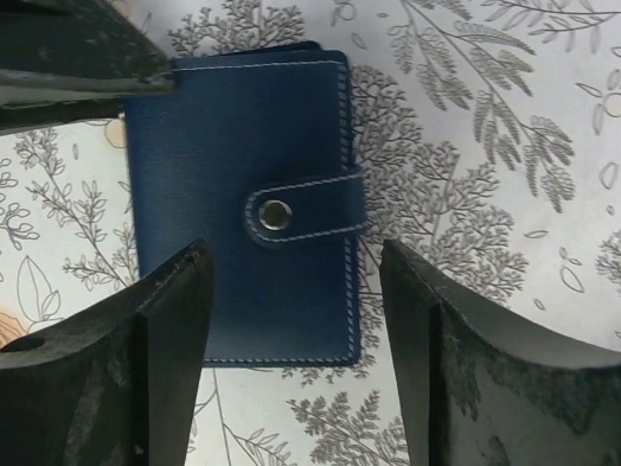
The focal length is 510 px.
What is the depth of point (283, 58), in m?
0.163
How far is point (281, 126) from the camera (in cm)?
16.4
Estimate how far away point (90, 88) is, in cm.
13.5
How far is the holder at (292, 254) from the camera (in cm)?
16.8
